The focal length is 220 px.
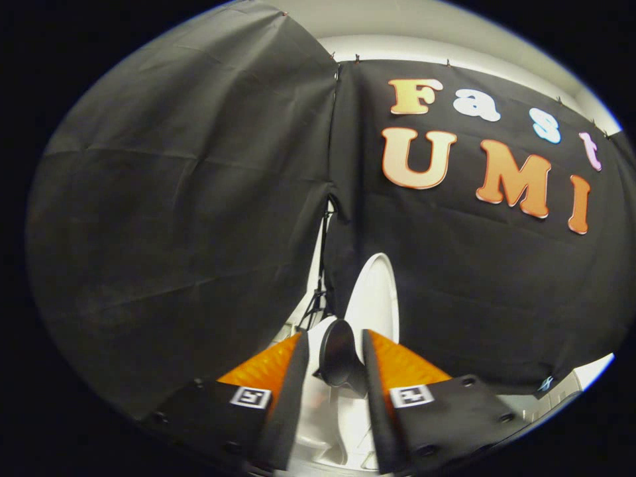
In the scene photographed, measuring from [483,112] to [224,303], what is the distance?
1.536 m

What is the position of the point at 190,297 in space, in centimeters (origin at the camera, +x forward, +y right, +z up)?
(57.5, -40.6, -20.5)

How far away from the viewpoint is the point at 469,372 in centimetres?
78.3

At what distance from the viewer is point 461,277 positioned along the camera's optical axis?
0.837m

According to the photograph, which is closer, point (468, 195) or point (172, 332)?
point (172, 332)

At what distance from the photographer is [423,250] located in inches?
37.01

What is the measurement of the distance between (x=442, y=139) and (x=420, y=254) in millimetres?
663

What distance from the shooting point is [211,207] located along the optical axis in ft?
1.999

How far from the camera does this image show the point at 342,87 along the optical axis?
1.063 metres

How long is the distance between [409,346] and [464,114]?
4.837 feet

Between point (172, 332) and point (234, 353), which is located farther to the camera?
point (234, 353)

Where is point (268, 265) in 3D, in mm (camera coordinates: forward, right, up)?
(888, -208, -127)

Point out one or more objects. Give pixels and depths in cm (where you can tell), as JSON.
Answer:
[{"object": "tripod", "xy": [318, 291], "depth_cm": 130.4}, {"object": "white toilet bowl", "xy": [332, 424]}, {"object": "toilet lid", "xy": [375, 298]}]

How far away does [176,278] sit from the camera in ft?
1.736

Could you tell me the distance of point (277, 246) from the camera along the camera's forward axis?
3.017ft

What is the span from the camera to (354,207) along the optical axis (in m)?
1.176

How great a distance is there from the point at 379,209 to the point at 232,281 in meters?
0.788

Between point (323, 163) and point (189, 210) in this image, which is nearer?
point (189, 210)
